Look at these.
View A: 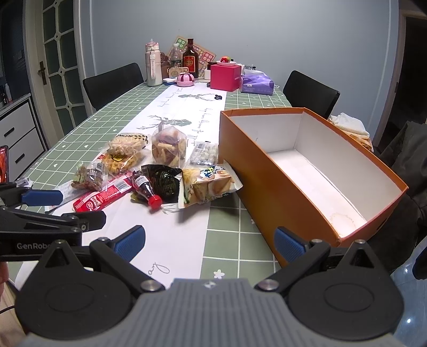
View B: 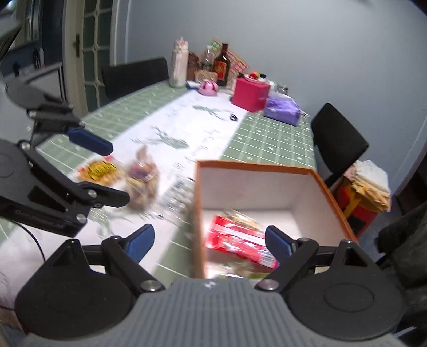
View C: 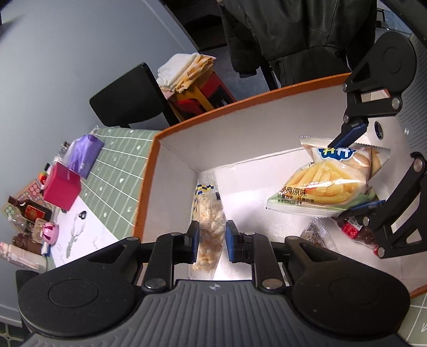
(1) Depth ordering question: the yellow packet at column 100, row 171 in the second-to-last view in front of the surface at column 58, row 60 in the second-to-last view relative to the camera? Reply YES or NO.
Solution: YES.
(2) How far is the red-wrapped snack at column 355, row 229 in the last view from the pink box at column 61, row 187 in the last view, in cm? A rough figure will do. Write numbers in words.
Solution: Seventy-seven centimetres.
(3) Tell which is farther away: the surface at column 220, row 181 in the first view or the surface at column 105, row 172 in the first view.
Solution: The surface at column 105, row 172 in the first view.
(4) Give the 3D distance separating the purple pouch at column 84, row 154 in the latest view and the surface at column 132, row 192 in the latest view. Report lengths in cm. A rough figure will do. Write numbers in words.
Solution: Thirty-three centimetres.
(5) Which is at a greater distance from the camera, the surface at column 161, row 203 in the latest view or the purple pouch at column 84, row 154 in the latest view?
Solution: The purple pouch at column 84, row 154 in the latest view.
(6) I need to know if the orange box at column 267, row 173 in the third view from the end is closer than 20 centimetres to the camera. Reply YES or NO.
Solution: NO.
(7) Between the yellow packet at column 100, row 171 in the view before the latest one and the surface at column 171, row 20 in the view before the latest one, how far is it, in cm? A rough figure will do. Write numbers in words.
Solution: One hundred seven centimetres.
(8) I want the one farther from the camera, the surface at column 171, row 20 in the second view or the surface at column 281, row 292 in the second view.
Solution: The surface at column 171, row 20 in the second view.
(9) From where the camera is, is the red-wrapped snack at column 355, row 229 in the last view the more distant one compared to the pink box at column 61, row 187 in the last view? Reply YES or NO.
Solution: NO.
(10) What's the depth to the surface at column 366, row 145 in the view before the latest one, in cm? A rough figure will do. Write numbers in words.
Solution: Forty-eight centimetres.
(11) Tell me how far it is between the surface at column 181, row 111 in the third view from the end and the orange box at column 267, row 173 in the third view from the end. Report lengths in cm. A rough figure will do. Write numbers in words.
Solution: Forty-eight centimetres.
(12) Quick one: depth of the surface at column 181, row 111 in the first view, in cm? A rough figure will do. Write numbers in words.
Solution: Sixty-four centimetres.
